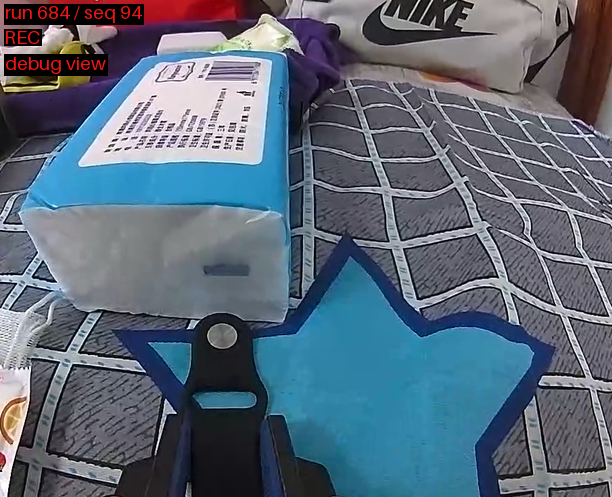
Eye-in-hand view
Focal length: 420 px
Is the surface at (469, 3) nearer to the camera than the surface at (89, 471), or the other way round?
the surface at (89, 471)
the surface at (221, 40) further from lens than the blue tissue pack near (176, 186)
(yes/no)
yes
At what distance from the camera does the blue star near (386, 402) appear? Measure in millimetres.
128 millimetres
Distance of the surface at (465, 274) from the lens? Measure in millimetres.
170 millimetres
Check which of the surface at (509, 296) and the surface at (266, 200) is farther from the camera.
the surface at (509, 296)
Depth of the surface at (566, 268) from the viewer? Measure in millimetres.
194 millimetres
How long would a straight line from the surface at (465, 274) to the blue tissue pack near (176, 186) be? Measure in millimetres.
121 millimetres
